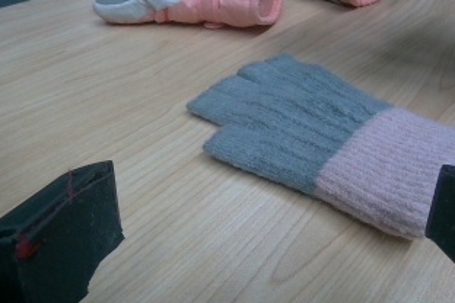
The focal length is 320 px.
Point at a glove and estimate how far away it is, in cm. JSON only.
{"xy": [235, 6], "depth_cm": 28.0}
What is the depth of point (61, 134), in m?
0.20
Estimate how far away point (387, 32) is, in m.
0.29
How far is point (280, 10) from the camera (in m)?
0.35
